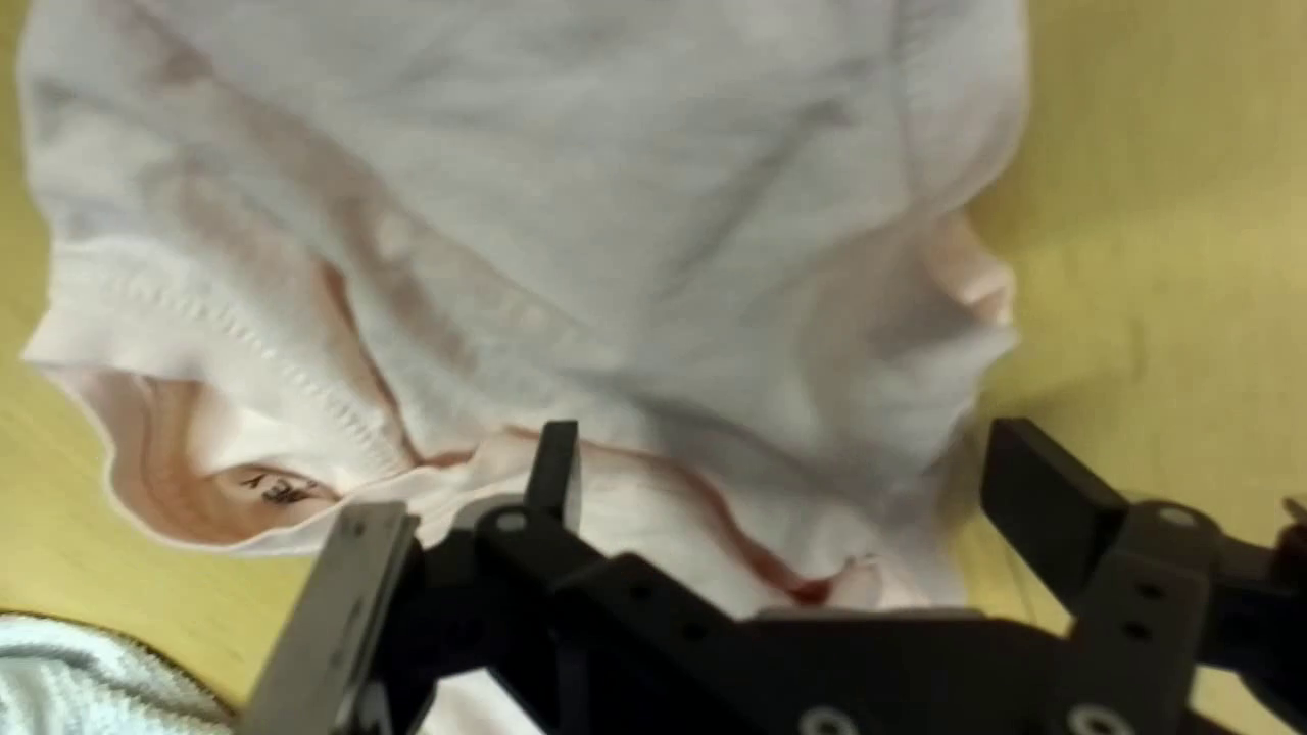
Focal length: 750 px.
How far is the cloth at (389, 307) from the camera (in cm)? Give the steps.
Real size ≈ 21.2 cm
Opposite edges: (49, 307), (1009, 307)
Apparent size = 1009 - 49 = 960 px
Distance from the camera = focal length * real size / apparent size = 750 * 21.2 / 960 = 16.6 cm
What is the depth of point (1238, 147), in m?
0.138
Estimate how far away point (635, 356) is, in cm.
17.4
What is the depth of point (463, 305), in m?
0.173
